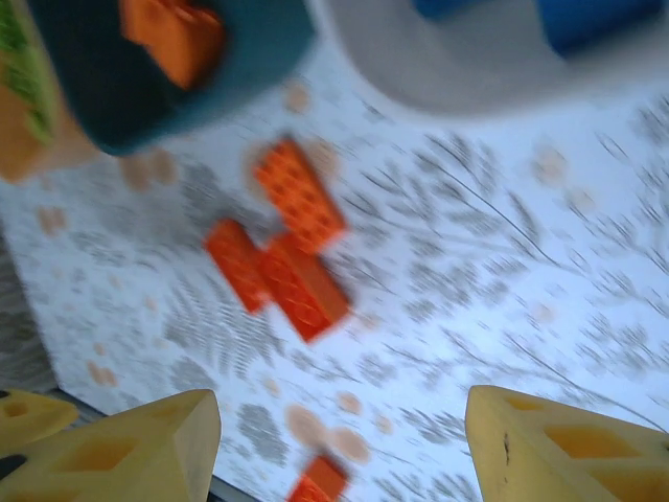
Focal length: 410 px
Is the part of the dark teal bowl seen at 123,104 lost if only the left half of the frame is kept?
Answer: no
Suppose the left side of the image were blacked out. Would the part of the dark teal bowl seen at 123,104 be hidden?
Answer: yes
